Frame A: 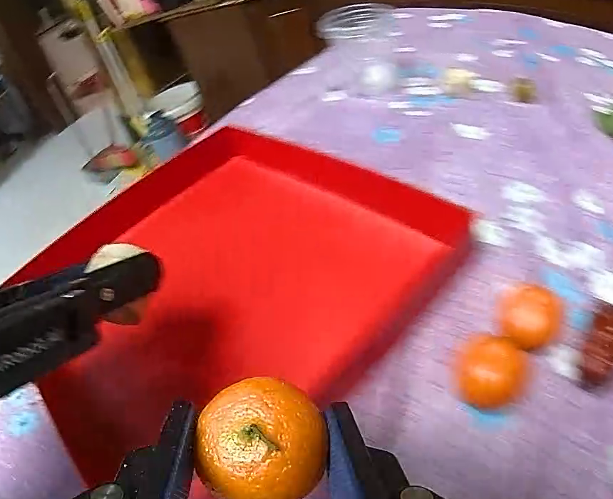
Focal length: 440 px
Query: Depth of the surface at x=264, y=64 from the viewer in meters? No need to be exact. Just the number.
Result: 1.50
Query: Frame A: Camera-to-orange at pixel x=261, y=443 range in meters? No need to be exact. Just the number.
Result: 0.10
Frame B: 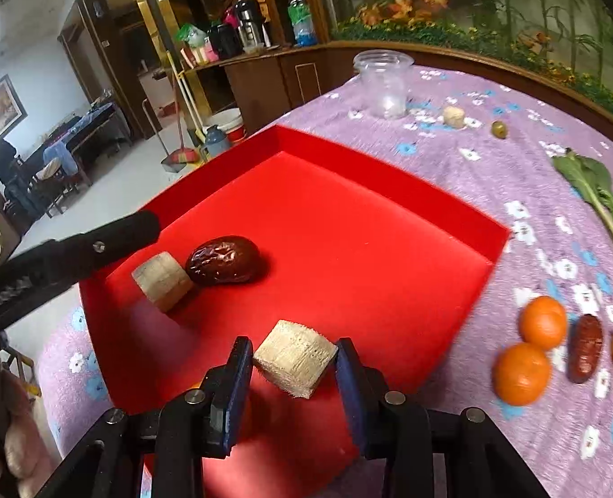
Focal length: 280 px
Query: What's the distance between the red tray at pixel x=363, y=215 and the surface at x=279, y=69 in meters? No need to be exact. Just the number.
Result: 1.34
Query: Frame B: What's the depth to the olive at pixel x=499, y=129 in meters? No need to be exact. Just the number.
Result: 0.27
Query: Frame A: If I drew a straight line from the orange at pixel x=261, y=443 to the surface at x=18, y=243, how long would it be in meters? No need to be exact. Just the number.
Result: 2.44
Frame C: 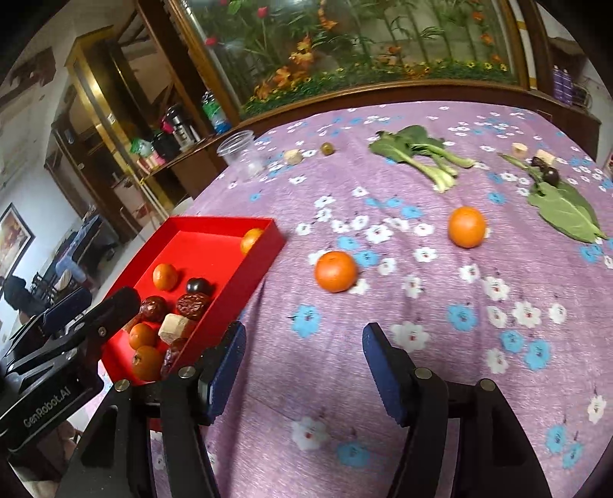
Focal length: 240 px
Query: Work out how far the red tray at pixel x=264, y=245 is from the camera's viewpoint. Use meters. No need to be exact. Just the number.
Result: 0.23
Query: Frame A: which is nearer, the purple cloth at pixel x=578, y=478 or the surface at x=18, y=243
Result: purple cloth at pixel x=578, y=478
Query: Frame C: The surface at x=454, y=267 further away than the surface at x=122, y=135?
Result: no
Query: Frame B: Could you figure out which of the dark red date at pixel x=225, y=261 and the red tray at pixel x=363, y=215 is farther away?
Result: red tray
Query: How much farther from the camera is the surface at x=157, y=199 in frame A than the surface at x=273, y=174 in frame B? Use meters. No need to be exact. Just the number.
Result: 0.09
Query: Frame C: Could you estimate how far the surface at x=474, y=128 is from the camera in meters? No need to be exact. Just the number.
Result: 0.31
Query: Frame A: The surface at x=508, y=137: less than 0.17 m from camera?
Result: no
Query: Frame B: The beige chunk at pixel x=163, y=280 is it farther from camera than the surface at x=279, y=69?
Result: no
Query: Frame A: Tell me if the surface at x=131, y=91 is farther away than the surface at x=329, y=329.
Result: yes
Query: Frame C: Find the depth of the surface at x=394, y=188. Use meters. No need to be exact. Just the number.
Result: 0.25
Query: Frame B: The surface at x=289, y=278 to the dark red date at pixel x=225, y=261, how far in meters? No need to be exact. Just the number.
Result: 0.04
